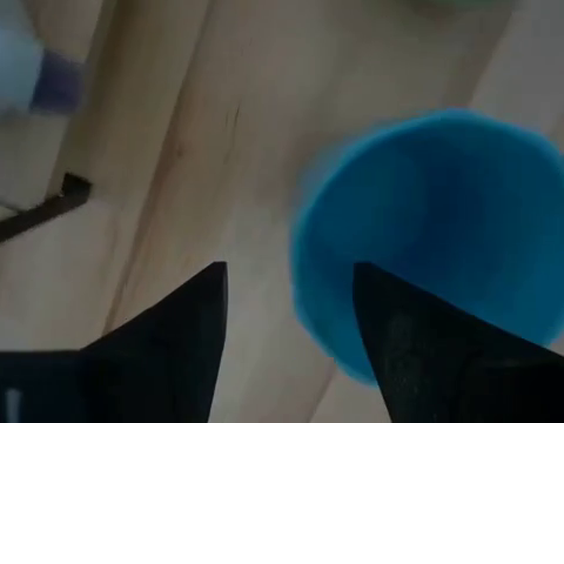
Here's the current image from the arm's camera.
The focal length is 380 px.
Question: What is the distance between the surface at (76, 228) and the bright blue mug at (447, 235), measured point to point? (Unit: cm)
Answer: 18.8 centimetres.

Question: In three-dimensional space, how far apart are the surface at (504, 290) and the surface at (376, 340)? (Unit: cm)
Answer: 7.4 centimetres.

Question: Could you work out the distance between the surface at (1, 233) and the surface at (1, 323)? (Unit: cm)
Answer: 12.5 centimetres.

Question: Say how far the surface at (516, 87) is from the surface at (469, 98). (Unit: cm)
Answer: 2.4 centimetres.

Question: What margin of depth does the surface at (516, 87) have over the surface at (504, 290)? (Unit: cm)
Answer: 6.1 centimetres.

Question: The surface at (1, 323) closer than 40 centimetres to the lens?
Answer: Yes.

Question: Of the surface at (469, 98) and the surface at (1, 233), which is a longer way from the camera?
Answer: The surface at (469, 98).

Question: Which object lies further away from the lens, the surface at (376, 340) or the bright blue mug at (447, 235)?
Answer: The bright blue mug at (447, 235).

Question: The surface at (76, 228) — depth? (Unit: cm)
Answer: 20.0 centimetres.

